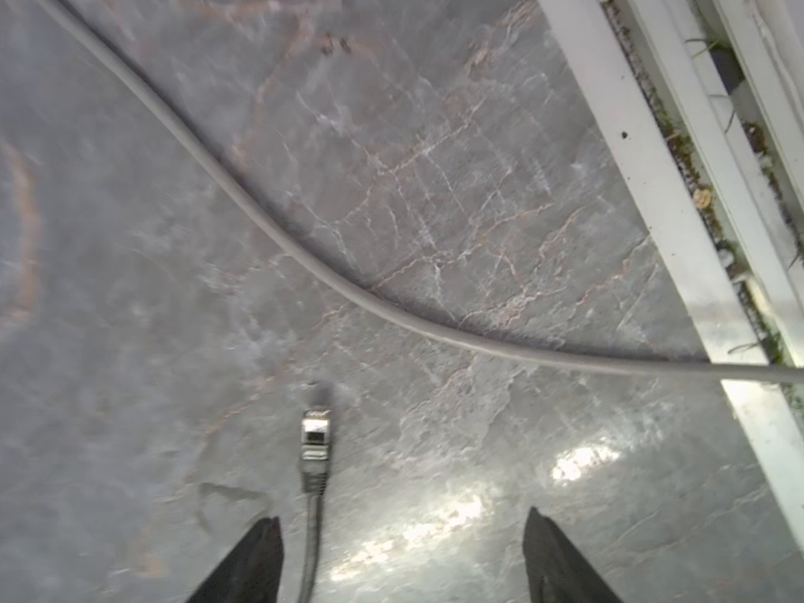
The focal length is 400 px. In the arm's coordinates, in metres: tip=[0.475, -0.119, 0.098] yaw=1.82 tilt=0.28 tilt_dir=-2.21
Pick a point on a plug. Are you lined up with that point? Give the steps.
Plug: pixel (315, 442)
Spot straight below the gripper: (434, 383)
Error right in the picture ≈ -0.056 m
Error up in the picture ≈ -0.031 m
Picture right, in the arm's axes = (cos(yaw), sin(yaw)) = (cos(1.82), sin(1.82)) = (-0.247, 0.969)
Picture up, in the arm's axes = (-sin(yaw), cos(yaw)) = (-0.969, -0.247)
Move = error right · picture right + error up · picture up = -0.056 · (-0.247, 0.969) + (-0.031) · (-0.969, -0.247) = (0.044, -0.047) m
Target = tip + move = (0.475, -0.119) + (0.044, -0.047) = (0.519, -0.166) m
Distance to move = √(0.044² + (-0.047)²) = 0.064 m
Lined up (within 0.02 m)? 0.064 ≥ 0.02, so no
